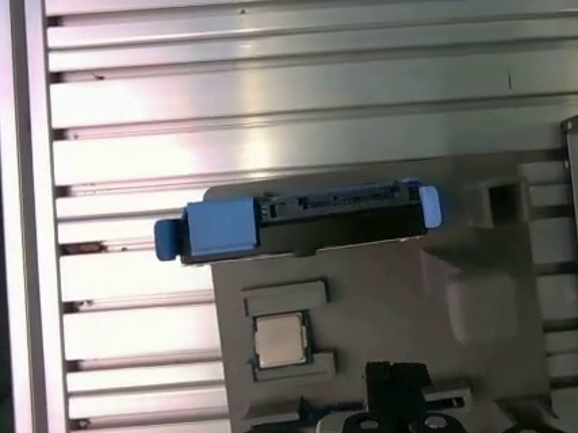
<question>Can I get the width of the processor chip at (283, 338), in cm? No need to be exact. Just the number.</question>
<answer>3</answer>
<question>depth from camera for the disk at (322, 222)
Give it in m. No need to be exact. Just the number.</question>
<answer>0.22</answer>
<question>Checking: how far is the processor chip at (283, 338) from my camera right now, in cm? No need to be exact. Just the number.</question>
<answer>35</answer>
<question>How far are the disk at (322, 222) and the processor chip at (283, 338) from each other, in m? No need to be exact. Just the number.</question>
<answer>0.16</answer>
